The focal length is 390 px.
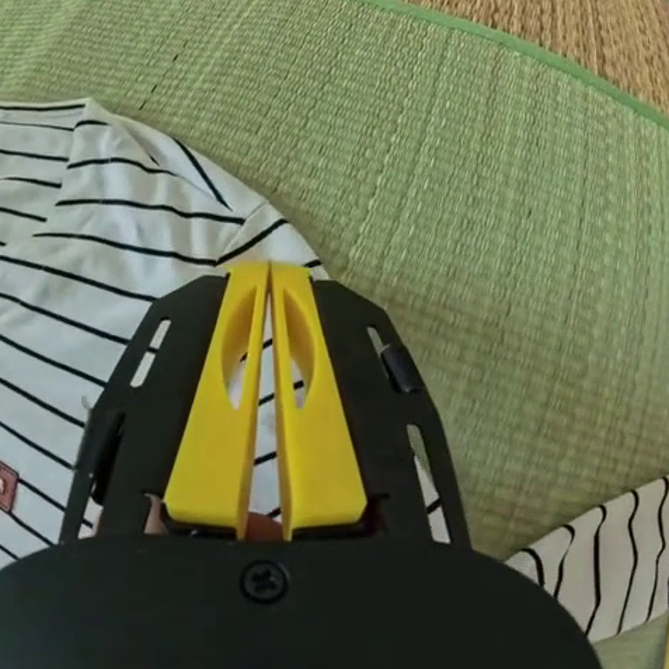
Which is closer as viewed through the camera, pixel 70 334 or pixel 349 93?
pixel 70 334

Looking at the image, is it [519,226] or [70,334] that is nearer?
[70,334]

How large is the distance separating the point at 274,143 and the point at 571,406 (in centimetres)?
25.2

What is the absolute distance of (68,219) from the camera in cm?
20.6

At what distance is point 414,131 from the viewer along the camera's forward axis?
0.24 m

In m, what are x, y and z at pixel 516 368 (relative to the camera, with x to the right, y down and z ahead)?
(0.109, 0.022, 0.224)

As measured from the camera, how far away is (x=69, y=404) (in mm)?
194

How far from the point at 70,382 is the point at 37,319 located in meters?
0.05

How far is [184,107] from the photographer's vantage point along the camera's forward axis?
229 millimetres

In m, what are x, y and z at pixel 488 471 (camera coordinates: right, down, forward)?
(0.090, 0.080, 0.215)

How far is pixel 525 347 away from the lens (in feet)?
0.74

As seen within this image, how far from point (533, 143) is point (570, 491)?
23.1cm

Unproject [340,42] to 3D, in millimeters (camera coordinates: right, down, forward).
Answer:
(12, -218, 244)

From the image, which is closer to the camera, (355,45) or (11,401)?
(11,401)

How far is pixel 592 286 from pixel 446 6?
0.846 ft

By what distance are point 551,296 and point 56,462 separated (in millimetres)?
318

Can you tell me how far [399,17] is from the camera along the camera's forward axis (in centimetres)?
25.0

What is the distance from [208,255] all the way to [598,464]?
0.27m

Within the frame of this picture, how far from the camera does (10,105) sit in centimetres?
21.5

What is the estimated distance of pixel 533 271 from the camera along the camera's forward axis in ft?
0.76

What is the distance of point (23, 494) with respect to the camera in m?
0.18
